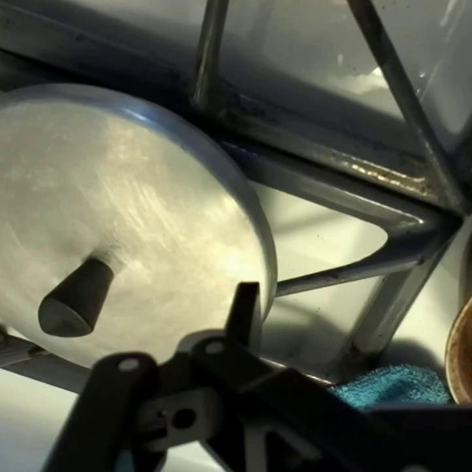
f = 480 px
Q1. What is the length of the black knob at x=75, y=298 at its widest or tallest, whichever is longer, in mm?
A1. About 36 mm.

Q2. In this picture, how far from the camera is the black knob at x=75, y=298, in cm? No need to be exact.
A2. About 19 cm from the camera.

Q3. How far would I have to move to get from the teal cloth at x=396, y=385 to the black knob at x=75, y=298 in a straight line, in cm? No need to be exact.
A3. Straight line: 17 cm.

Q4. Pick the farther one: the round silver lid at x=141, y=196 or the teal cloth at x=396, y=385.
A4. the teal cloth

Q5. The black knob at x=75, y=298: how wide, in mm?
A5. Maybe 19 mm.

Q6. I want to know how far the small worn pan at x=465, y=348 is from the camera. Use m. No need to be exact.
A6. Close to 0.20 m.

